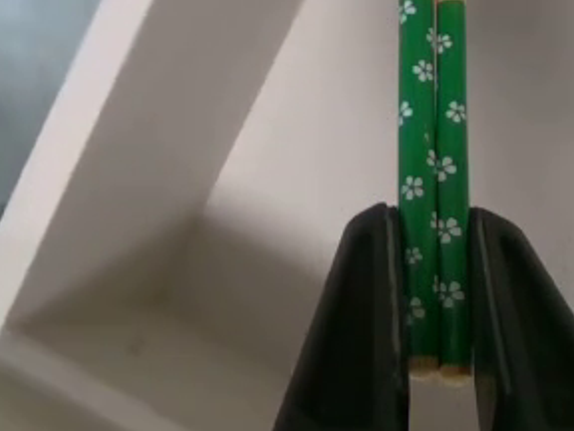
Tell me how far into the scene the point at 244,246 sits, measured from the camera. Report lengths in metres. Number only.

0.377

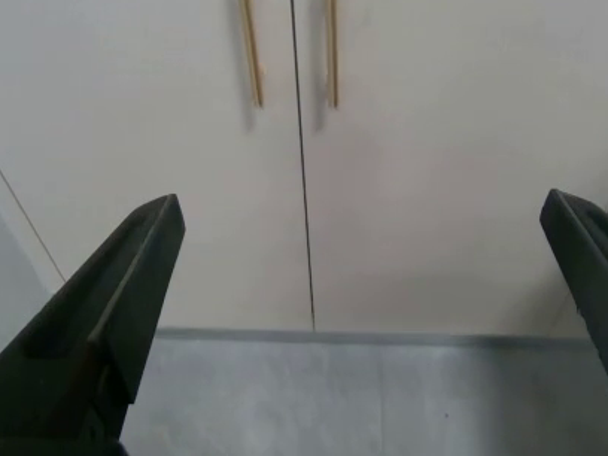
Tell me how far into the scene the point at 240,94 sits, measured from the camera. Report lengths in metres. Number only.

0.513

